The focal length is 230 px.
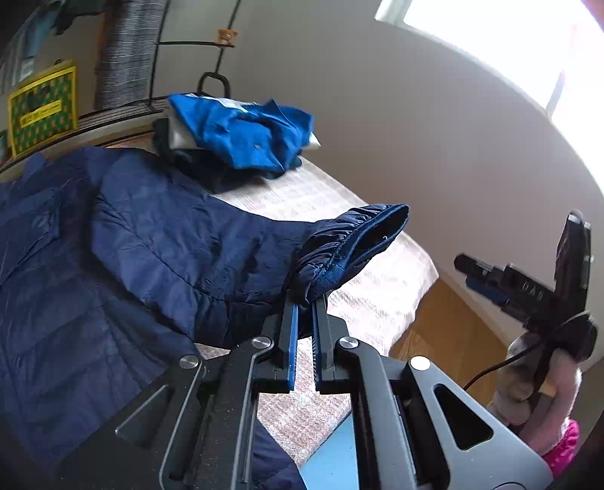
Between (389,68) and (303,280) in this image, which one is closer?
(303,280)

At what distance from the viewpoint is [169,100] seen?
1.143 feet

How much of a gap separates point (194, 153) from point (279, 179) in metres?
0.223

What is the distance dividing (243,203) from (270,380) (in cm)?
40.8

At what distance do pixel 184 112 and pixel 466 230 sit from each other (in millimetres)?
970

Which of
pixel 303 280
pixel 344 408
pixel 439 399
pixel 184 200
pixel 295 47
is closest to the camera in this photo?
pixel 439 399

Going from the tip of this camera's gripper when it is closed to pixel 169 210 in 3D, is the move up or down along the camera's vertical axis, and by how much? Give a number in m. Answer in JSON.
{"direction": "up", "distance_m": 0.081}

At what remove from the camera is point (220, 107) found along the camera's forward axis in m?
0.368

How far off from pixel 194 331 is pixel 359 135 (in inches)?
34.46

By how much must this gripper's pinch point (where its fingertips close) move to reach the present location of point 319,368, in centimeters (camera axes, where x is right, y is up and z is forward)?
(0.6, -0.7, -6.2)

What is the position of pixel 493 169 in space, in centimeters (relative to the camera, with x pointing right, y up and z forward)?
(68.0, 25.9, 58.0)

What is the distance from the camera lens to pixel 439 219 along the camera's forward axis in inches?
31.27

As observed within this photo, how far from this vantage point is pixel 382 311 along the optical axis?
36.3 cm

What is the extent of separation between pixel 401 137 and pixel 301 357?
805 mm

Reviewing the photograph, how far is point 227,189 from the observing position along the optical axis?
43.9cm

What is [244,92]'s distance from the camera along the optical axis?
1.059 meters

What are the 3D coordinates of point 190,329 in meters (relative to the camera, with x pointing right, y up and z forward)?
(-0.116, -0.091, 0.209)

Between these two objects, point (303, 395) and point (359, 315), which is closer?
point (303, 395)

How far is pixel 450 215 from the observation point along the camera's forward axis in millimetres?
759

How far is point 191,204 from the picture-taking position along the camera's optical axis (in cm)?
32.5

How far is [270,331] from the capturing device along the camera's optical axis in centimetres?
8.5

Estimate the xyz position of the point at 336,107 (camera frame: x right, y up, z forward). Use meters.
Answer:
(0.141, 0.552, 0.824)

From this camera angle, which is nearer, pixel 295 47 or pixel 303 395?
pixel 303 395

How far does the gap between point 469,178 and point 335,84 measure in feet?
2.084

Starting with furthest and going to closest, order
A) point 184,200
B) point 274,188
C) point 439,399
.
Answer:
point 274,188, point 184,200, point 439,399

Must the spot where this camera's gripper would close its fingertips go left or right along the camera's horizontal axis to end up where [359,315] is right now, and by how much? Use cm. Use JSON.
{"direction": "right", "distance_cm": 9.1}

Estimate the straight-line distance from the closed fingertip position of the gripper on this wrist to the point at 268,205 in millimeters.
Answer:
352
